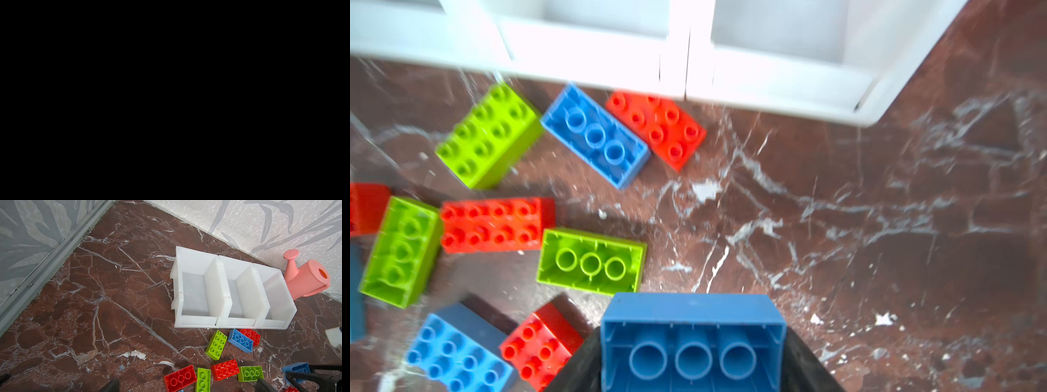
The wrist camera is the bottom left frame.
**What's the depth of the containers at (221, 283) in this frame?
[a] 18.0 cm [b] 34.2 cm**
b

**Which way is the containers at (221, 283) from the fingertips, left or right, and how far?
[a] left by 9.1 cm [b] right by 9.1 cm**
b

